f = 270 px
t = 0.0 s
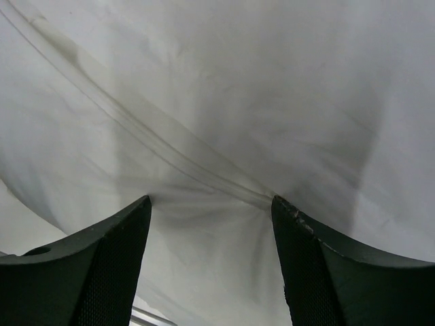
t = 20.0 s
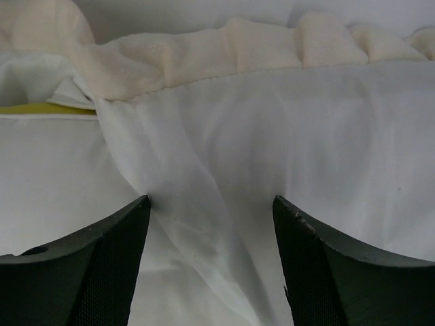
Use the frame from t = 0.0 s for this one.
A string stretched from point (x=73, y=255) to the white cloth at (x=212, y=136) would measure 8.8 cm.
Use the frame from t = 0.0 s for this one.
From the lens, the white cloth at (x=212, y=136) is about 14.0 cm away.
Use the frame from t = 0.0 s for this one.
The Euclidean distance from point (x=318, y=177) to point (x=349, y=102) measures 3.9 cm.
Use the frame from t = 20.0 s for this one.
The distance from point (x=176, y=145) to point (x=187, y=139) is 0.7 cm.
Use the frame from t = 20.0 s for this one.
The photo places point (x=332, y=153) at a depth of 16.6 cm.
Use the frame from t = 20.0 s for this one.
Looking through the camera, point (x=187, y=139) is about 14.9 cm away.
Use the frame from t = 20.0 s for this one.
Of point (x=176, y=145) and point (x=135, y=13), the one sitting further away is point (x=135, y=13).
